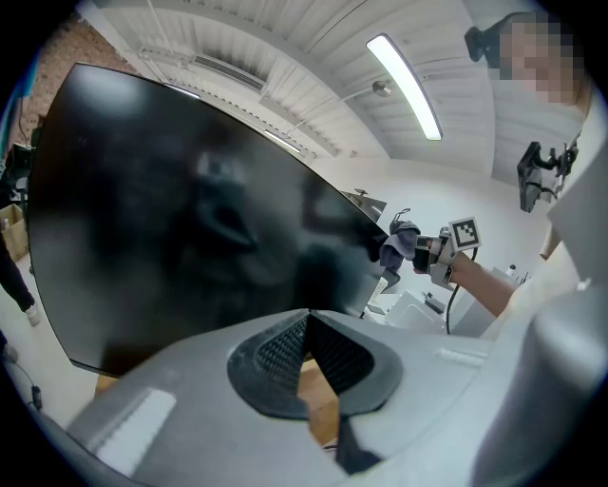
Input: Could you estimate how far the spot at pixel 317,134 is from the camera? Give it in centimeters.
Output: 321.4 cm
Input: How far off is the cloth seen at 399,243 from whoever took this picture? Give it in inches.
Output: 12.0 in
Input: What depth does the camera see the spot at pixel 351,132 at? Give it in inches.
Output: 97.7 in
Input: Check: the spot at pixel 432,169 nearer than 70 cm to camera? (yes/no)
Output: no
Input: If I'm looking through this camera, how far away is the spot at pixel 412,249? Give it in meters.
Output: 0.289 m
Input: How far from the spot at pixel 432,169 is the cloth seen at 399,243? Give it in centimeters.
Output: 246.2 cm
